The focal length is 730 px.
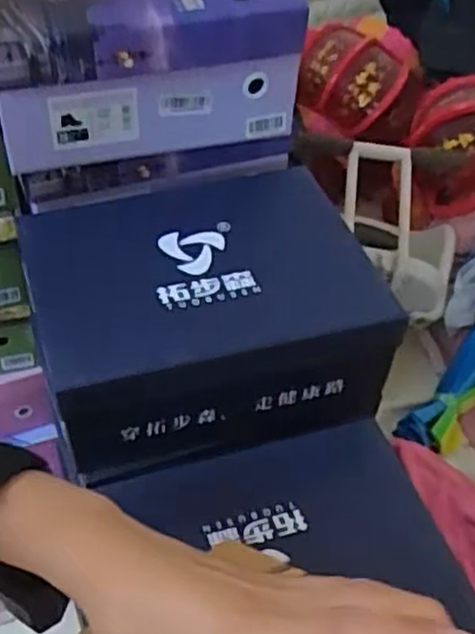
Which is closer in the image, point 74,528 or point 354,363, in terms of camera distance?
point 74,528

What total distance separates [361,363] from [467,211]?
84.3 cm

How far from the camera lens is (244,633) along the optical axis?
10.14 inches

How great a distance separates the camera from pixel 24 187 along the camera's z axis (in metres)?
0.71

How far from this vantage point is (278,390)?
0.62 metres

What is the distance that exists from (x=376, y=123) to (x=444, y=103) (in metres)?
0.16

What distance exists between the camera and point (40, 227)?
2.339 feet

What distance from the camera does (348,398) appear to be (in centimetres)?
67.0

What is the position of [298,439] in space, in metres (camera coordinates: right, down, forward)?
(0.054, 0.113, 0.656)

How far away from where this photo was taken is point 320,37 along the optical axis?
1.54 m

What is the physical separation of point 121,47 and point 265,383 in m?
0.31

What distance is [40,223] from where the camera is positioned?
711mm

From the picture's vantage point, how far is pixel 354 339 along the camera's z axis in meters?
0.59

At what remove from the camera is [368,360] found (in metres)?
0.62

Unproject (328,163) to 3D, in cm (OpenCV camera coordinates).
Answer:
(16.8, -28.3, 146.5)

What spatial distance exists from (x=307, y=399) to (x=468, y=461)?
61.0 cm

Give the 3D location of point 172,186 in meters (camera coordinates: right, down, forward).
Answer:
(-0.067, -0.124, 0.736)

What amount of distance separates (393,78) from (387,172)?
20.0 centimetres

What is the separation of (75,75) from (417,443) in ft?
2.34
